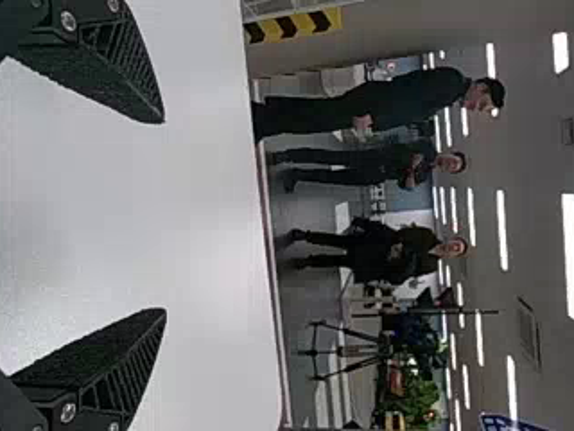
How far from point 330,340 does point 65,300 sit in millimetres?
5219

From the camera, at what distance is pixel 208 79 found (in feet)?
1.444

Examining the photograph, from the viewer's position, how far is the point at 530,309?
4982 millimetres

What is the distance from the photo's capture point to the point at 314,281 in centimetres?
462.3

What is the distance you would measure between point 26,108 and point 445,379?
9415mm

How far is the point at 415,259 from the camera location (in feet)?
11.724

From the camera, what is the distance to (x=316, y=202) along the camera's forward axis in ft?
16.620

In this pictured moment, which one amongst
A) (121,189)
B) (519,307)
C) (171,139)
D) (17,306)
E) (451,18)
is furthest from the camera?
(519,307)

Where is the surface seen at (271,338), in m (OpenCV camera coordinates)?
(-0.021, 0.177, 0.566)

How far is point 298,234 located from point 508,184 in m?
3.542

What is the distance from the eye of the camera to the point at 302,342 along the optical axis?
385.8 cm

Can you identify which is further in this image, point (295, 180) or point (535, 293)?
point (535, 293)

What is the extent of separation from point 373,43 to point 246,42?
2.672 feet

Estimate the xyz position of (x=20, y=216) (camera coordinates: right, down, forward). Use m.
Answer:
(-0.139, 0.000, 0.215)

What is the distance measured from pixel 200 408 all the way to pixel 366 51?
2.645 meters

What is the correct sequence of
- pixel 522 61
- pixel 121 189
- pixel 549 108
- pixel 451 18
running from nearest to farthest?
pixel 121 189, pixel 451 18, pixel 549 108, pixel 522 61

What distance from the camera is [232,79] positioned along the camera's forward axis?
1.655 ft

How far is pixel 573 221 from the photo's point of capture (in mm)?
3579

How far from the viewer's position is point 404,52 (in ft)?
8.678

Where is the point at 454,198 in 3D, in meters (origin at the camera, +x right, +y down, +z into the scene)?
(3.581, -0.364, 8.030)

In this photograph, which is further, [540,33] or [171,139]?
[540,33]

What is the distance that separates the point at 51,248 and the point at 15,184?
40 millimetres

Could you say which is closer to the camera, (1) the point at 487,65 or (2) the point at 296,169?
(2) the point at 296,169
